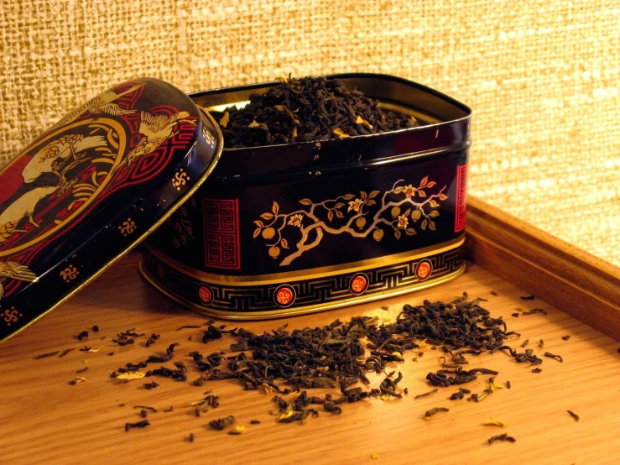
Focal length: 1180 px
1. Estimate the actual length of the black tea tin at [322, 212]. Measure in cm. Just the number.
12.0
2. Tell me how far into the scene the black tea tin at [322, 212] sits, measured from the camera. Measure in cm. Just the number.
40.9
